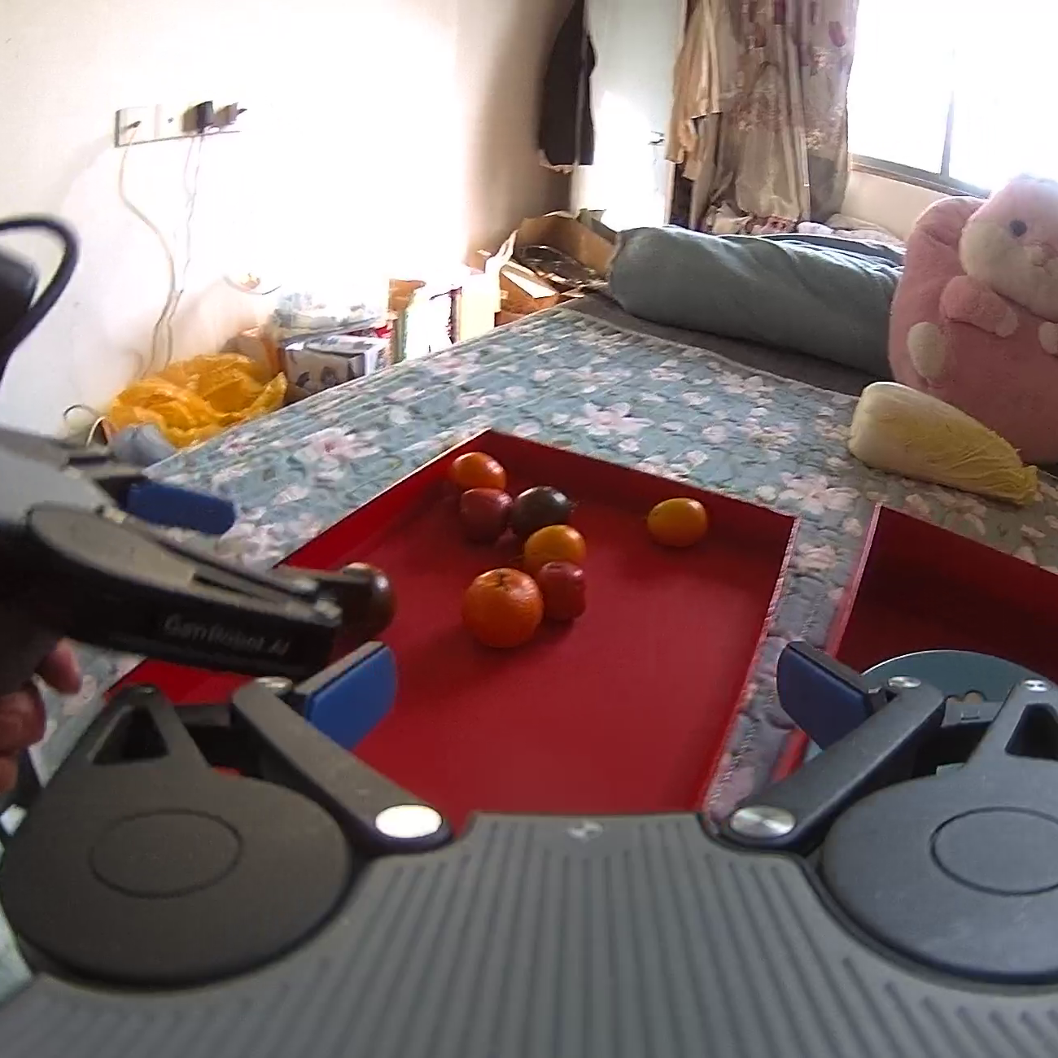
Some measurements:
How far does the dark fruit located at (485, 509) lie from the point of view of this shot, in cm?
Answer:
roughly 37.3 cm
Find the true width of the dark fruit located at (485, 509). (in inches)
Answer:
roughly 1.3 in
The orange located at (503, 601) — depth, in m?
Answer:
roughly 0.298 m
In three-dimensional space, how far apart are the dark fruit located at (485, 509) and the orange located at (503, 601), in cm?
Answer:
roughly 9.0 cm
